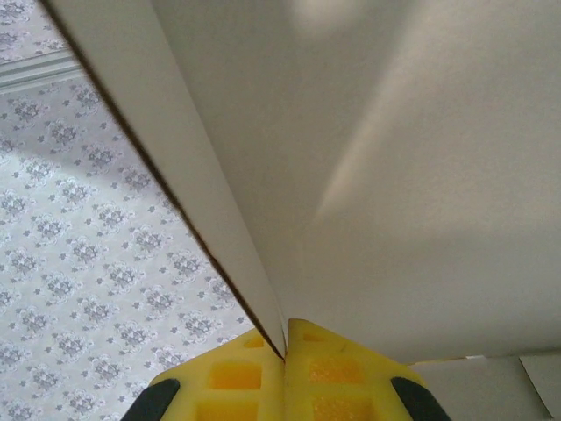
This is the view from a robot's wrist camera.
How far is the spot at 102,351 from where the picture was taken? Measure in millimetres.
645 mm.

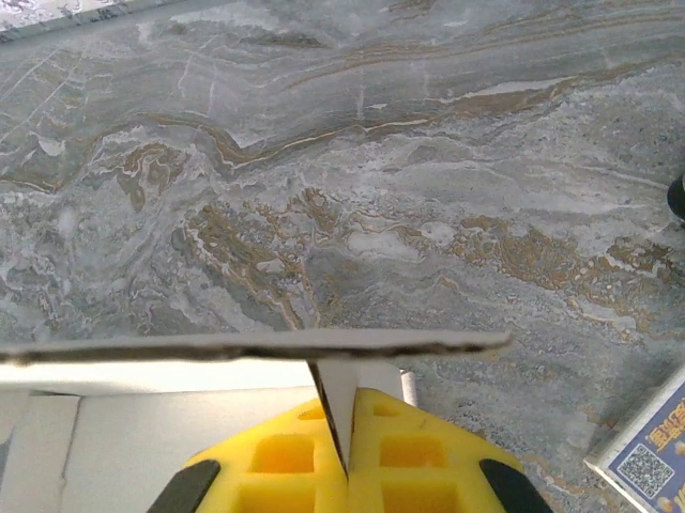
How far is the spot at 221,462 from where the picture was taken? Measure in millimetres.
64 mm.

